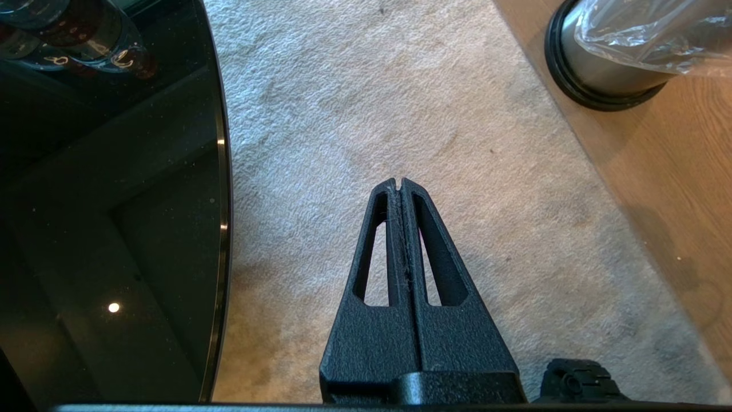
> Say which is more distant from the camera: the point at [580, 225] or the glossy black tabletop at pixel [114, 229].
point at [580, 225]
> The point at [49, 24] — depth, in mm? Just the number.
212
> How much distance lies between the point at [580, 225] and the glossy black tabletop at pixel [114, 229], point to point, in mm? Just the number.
683
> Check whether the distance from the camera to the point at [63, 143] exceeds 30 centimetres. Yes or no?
No
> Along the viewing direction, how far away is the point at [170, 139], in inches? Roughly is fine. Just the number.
8
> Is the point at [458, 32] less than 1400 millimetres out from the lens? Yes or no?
Yes
